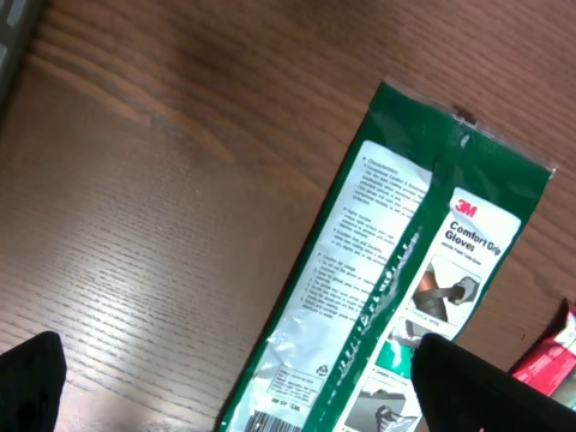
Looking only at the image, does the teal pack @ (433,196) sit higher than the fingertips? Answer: yes
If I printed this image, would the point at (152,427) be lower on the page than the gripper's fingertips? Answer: yes
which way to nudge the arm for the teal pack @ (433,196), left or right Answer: right
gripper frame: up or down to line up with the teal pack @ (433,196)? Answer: down
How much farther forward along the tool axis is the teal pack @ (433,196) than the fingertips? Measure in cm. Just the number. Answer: 16.5
